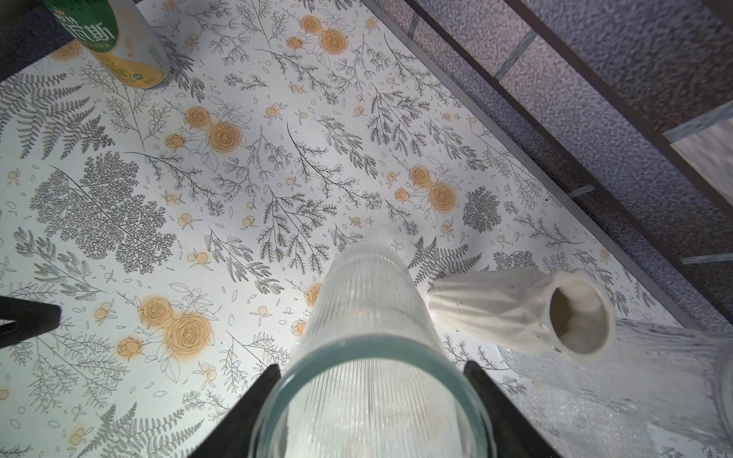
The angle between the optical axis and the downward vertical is 15 deg.
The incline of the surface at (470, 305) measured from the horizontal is 90 deg.
